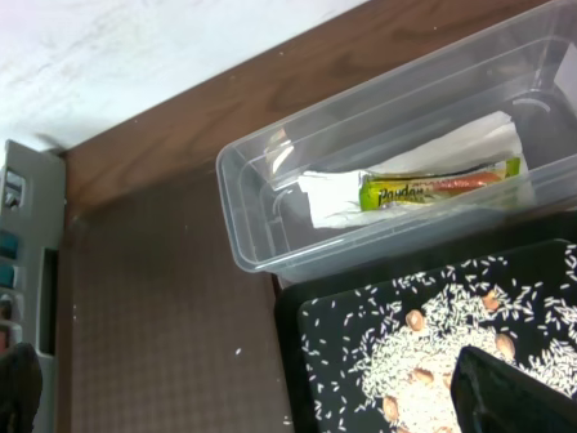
If the gripper were to line up with the black tray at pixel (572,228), would it shift left or right?
=> Right.
Moving forward 43 cm along where it's aimed, does the hand stay short of the black tray?
=> No.
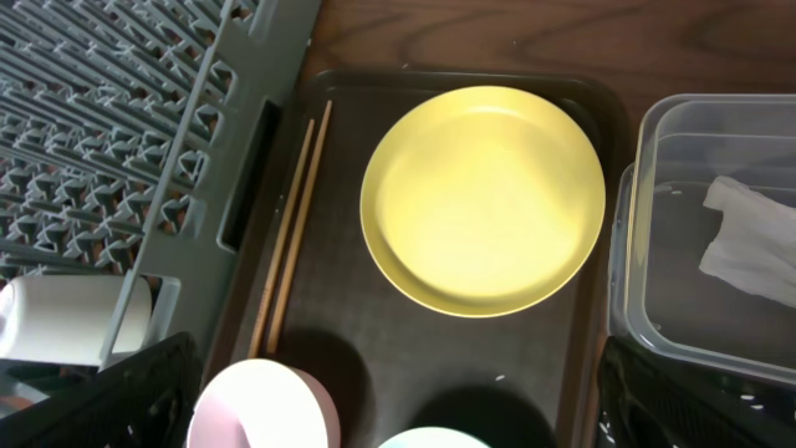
If the gripper were to line up with the white napkin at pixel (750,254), would it shift left or right?
=> Right.
Moving forward 28 cm along where it's aimed, does the hand stay short of the dark brown serving tray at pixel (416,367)?
=> No.
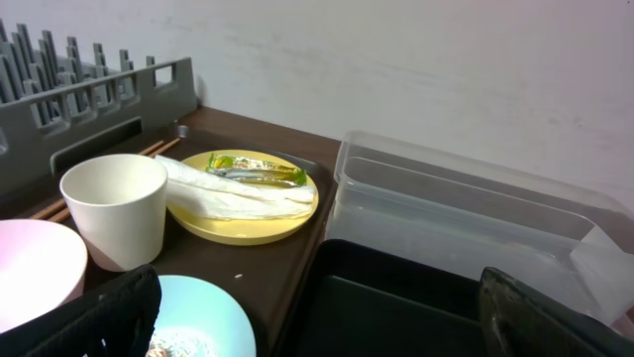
If the gripper were to line up with the dark brown serving tray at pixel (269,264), would it shift left or right?
=> Left.
Moving forward 7.6 cm along where it's aimed, does the hand stay short of the light blue bowl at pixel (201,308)?
=> Yes.
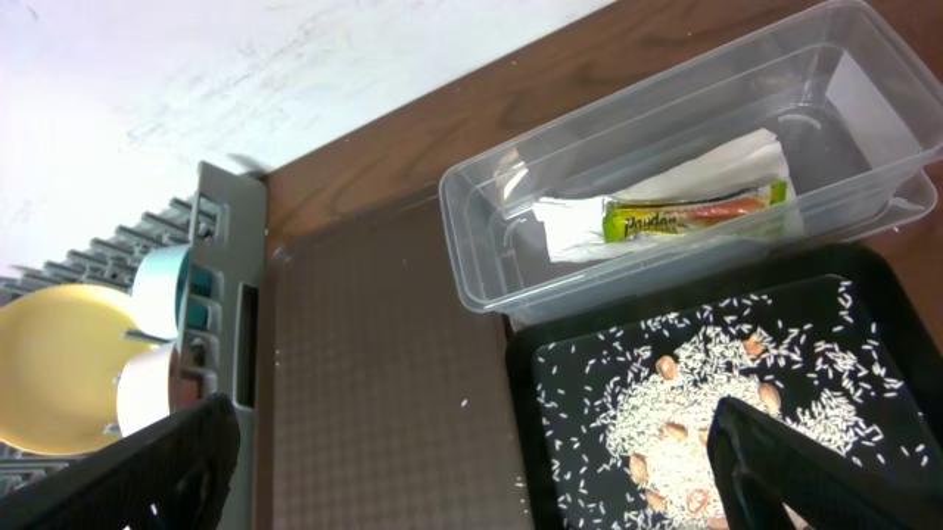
If the gripper were to line up with the black tray at pixel (843,262), would it shift left or right?
=> Right.
Moving forward 50 cm along where it's aimed, does the hand stay short of the black tray at pixel (843,262)?
=> No.
